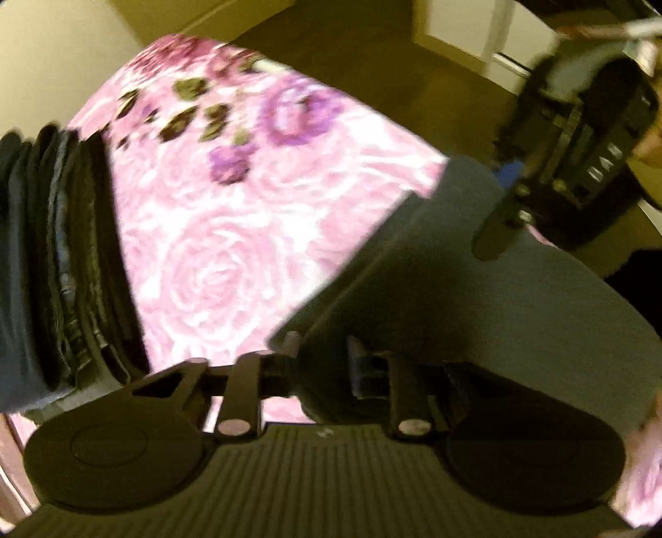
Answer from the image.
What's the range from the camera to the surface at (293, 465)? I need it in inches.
2.1 in
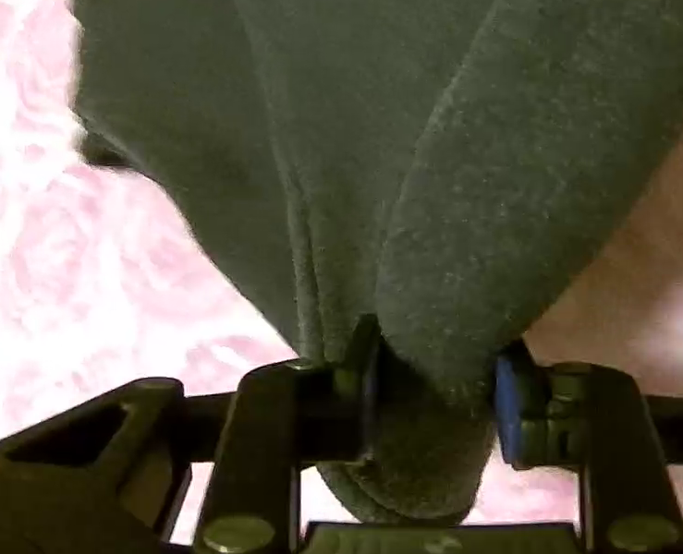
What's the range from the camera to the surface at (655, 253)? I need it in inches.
8.9 in
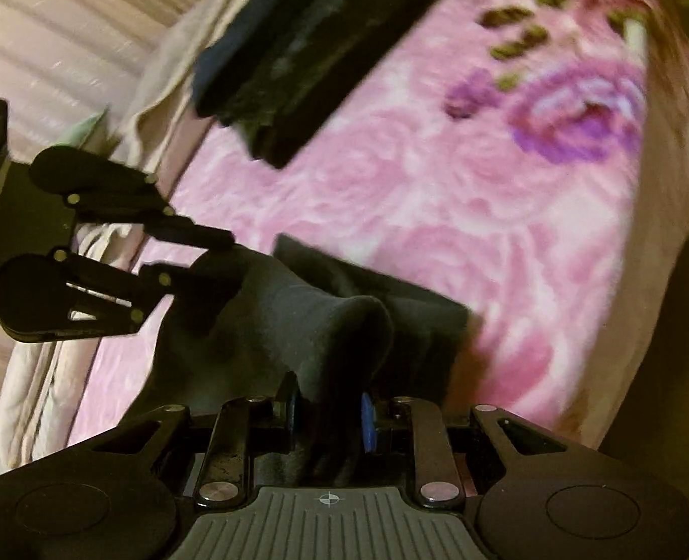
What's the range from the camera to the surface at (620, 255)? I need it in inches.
6.2 in
